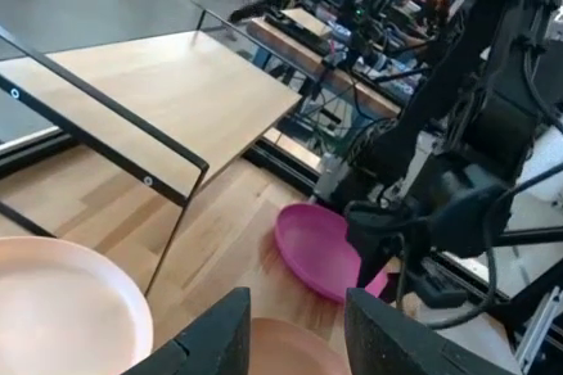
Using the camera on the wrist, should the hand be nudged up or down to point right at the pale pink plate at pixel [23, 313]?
Go down to aim at the pale pink plate at pixel [23, 313].
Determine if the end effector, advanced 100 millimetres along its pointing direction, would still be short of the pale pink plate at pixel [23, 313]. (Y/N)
Y
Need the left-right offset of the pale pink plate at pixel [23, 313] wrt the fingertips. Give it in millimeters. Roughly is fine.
It's 218 millimetres left.
